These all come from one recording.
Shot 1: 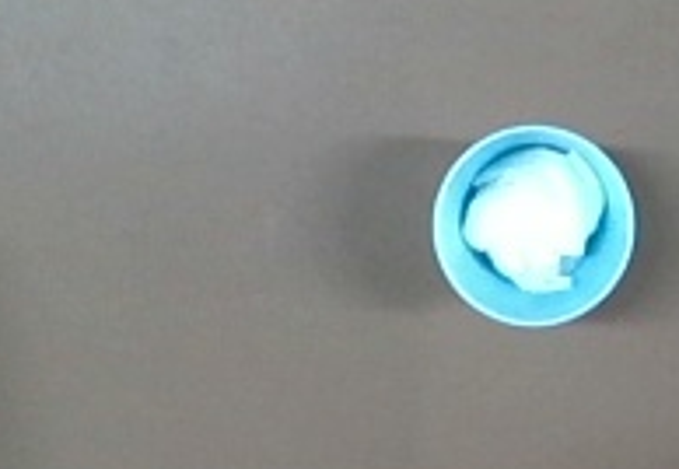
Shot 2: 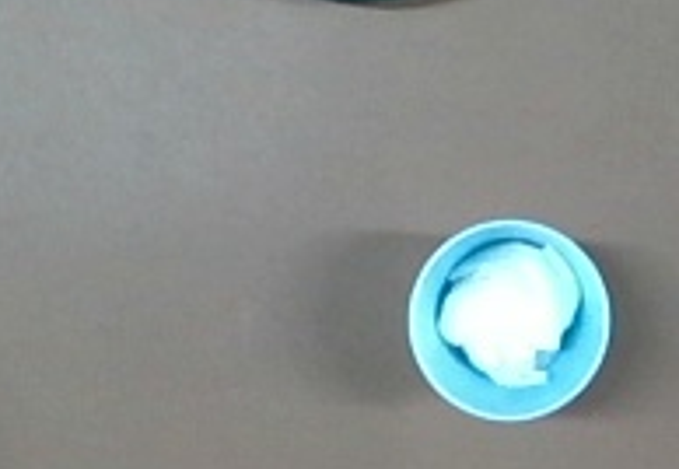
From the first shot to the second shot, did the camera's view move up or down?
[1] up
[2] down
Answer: [1]
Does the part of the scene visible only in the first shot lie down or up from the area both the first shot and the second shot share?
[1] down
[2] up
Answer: [1]
